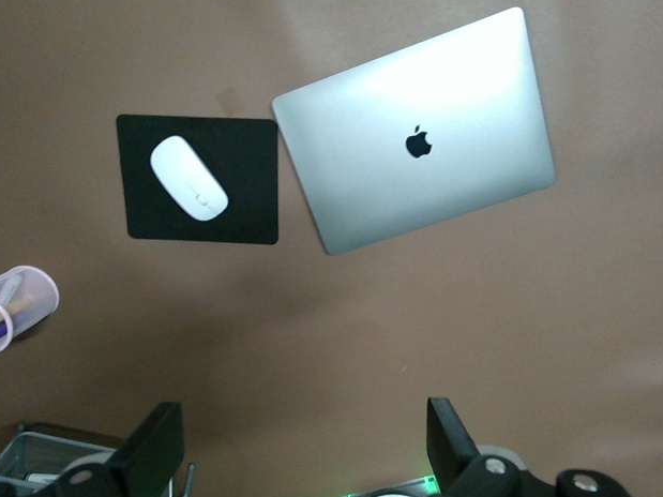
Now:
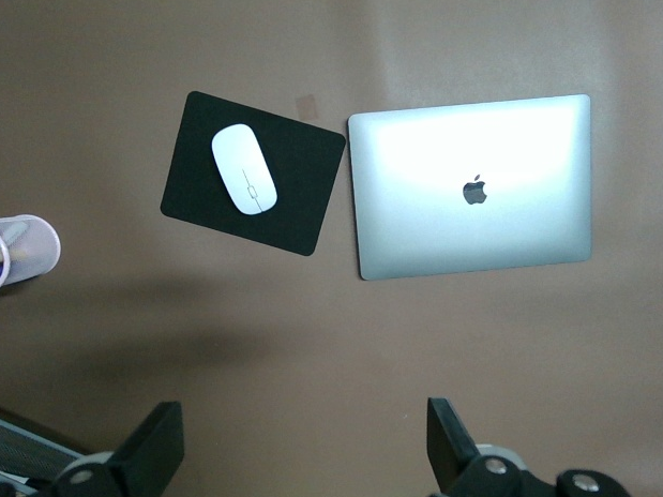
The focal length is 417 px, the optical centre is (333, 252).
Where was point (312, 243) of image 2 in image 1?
[274, 232]
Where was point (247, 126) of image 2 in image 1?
[179, 136]
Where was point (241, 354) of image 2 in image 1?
[240, 343]
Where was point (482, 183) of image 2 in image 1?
[424, 133]
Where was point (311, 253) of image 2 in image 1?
[276, 241]
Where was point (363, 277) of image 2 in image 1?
[330, 253]
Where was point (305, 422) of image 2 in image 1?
[314, 389]
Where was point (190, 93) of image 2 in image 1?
[117, 118]
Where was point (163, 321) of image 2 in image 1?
[164, 330]
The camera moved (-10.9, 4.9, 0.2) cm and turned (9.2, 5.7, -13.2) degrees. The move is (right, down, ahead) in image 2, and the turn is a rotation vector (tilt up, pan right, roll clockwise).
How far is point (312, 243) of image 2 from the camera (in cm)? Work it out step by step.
In image 1: (274, 232)
Lens distortion: small
Corrected for the turn = (274, 232) rotated by (-9.2, -5.7, 13.2) degrees = (230, 281)
Disparity in x = 230 - 312 = -82 px
Pixels from centre = 230 - 333 = -103 px
Depth = (focal length * move right - pixels from centre * move ahead) / disparity = (417 * (-10.9) - (-103) * 0.2) / (-82) = (-4545.3 - (-20.6)) / (-82) = -4524.7 / (-82) = 55.2 cm
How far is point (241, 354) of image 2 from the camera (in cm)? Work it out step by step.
In image 1: (240, 343)
Lens distortion: small
Corrected for the turn = (240, 343) rotated by (-9.2, -5.7, 13.2) degrees = (162, 389)
Disparity in x = 162 - 241 = -79 px
Pixels from centre = 162 - 333 = -171 px
Depth = (focal length * move right - pixels from centre * move ahead) / disparity = (417 * (-10.9) - (-171) * 0.2) / (-79) = (-4545.3 - (-34.2)) / (-79) = -4511.1 / (-79) = 57.1 cm
